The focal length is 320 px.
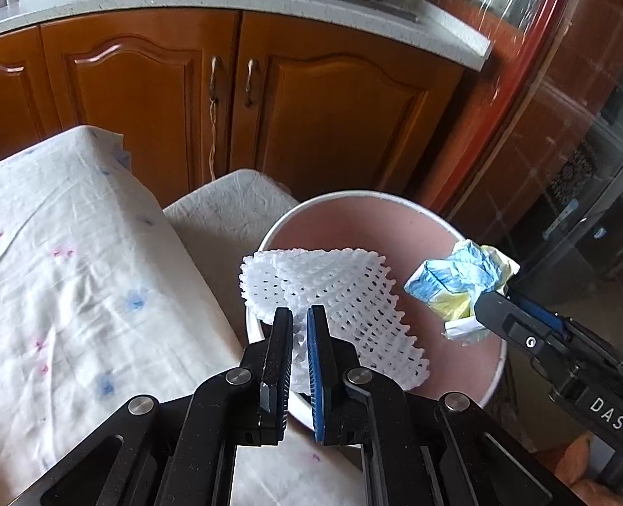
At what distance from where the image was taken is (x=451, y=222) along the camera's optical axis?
69.7 centimetres

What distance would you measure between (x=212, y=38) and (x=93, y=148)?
34.5 centimetres

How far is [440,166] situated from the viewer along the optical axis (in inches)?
28.29

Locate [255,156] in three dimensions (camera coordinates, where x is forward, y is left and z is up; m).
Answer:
(0.707, 0.130, 0.223)

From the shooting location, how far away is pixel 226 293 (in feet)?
1.448

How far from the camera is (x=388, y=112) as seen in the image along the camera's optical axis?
2.001 ft

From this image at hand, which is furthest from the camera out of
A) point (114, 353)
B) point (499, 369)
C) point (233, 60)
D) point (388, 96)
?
point (388, 96)

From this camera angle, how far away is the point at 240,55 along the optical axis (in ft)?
1.630

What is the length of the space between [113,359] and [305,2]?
0.548m

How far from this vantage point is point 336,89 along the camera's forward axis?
566mm

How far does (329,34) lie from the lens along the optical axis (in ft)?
1.535

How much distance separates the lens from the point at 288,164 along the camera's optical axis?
727 millimetres

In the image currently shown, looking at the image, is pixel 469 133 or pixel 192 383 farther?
pixel 469 133

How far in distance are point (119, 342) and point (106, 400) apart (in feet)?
0.129

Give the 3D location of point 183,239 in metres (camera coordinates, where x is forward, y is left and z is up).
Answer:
(0.475, 0.203, 0.020)

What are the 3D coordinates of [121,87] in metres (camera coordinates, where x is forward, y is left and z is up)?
(0.511, 0.395, 0.343)

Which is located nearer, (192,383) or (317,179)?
(192,383)

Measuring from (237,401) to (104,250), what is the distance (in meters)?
0.185

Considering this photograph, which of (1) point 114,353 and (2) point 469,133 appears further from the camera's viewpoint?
(2) point 469,133

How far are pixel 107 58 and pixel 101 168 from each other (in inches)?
16.92

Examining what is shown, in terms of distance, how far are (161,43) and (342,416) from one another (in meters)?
0.640

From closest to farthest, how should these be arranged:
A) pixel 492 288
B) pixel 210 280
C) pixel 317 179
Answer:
pixel 492 288
pixel 210 280
pixel 317 179

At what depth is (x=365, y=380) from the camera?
7.6 cm
